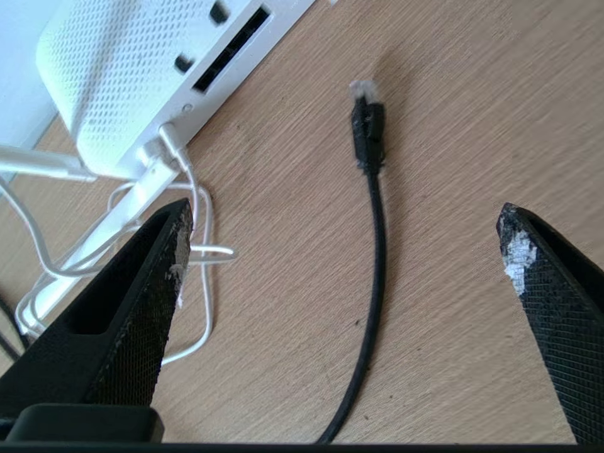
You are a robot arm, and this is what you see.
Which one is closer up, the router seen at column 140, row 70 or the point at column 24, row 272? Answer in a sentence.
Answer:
The router seen at column 140, row 70 is the nearer one.
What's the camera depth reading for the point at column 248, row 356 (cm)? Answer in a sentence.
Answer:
I'd estimate 22.1 centimeters.
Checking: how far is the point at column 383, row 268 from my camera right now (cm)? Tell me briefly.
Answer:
About 18.5 centimeters from the camera.
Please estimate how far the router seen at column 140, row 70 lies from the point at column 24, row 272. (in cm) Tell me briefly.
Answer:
Roughly 20.9 centimeters in a straight line.
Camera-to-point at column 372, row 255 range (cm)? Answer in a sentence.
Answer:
I'd say 19.1 centimeters.
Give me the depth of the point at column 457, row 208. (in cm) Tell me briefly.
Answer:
17.5 centimeters, roughly.
